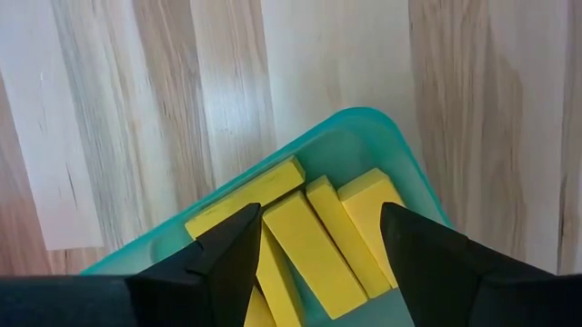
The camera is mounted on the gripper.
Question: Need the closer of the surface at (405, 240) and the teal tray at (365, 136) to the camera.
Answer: The surface at (405, 240) is in front.

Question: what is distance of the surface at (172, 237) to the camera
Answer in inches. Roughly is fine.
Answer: It's about 8in away.

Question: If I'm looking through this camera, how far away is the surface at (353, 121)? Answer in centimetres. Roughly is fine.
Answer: Maybe 19cm.

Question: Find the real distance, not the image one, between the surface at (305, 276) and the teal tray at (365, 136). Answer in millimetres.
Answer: approx 93mm

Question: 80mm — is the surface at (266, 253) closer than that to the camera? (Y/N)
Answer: N

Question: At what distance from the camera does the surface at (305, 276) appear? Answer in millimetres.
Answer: 173mm or so.

